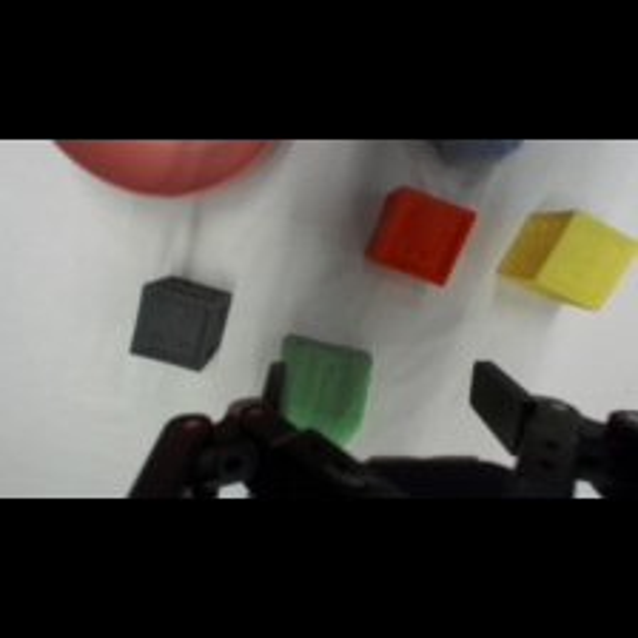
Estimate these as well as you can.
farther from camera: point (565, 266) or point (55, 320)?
Point (55, 320)
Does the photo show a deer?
No
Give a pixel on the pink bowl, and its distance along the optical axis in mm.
(163, 160), 269 millimeters
